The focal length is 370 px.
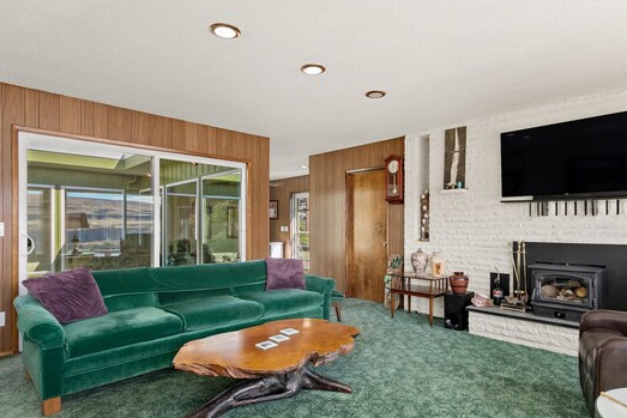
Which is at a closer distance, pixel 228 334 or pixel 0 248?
pixel 228 334

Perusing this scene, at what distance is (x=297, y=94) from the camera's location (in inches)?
148

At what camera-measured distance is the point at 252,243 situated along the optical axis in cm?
527

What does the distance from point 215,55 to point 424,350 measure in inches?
123

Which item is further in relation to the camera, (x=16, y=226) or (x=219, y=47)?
(x=16, y=226)

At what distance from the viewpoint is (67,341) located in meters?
2.43

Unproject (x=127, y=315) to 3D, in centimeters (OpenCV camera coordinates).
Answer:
(-146, 85, 297)

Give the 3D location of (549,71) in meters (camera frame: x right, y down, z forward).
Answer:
(1.99, -1.16, 3.08)

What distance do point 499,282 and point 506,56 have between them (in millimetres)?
2492

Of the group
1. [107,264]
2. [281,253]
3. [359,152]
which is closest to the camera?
[107,264]

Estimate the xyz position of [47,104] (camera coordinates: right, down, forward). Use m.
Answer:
(-2.60, -1.01, 3.82)

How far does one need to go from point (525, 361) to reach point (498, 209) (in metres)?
1.80

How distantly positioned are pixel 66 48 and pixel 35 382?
2364 mm

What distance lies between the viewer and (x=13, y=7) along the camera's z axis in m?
2.39

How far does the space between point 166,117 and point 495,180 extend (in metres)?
4.00

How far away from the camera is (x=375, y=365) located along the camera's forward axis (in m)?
2.99

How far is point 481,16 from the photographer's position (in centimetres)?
231

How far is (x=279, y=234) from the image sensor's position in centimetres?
969

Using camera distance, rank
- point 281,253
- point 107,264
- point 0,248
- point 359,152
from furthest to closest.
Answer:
point 281,253
point 359,152
point 107,264
point 0,248

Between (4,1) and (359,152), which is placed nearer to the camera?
(4,1)

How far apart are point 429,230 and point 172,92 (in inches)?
137

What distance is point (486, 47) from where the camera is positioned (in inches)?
106

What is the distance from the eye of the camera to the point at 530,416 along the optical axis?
2150 mm
